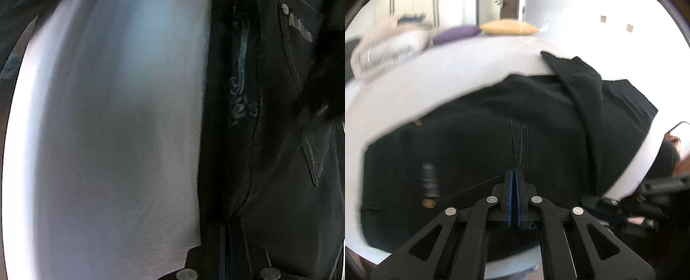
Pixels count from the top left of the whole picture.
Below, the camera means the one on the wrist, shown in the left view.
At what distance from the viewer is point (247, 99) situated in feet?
0.430

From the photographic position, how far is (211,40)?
0.145 metres

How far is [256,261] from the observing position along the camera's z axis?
0.086 m

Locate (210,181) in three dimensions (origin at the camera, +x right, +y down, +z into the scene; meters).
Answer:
(0.019, 0.021, 0.131)

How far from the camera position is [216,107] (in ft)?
0.452

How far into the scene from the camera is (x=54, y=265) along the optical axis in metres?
0.093

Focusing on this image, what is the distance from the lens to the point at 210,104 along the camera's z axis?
0.138 m

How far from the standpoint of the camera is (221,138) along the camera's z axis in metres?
0.134

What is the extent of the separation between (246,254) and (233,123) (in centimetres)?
6.6

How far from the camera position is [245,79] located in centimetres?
13.3

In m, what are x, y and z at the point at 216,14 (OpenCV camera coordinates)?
(0.025, -0.079, 0.149)

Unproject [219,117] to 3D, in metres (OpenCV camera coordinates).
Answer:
(0.024, -0.012, 0.137)

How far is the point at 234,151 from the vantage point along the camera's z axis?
12.6cm
